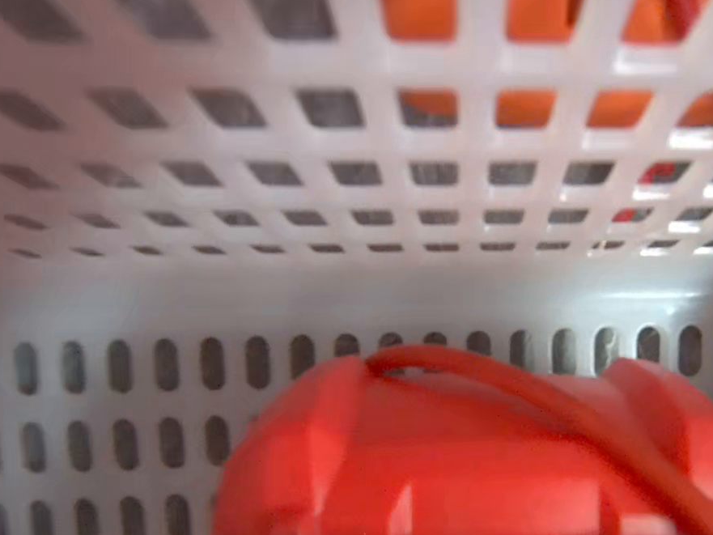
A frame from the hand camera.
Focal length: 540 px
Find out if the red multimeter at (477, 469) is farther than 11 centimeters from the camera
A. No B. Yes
A
